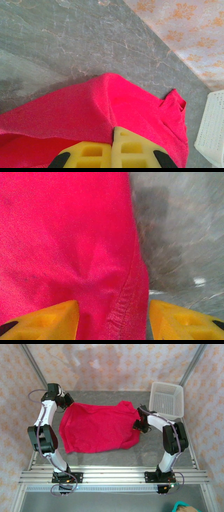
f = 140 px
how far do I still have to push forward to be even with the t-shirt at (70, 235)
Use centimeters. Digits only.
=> 3.1
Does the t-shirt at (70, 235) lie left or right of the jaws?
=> left
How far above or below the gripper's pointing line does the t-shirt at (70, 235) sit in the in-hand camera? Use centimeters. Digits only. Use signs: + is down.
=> -4.1
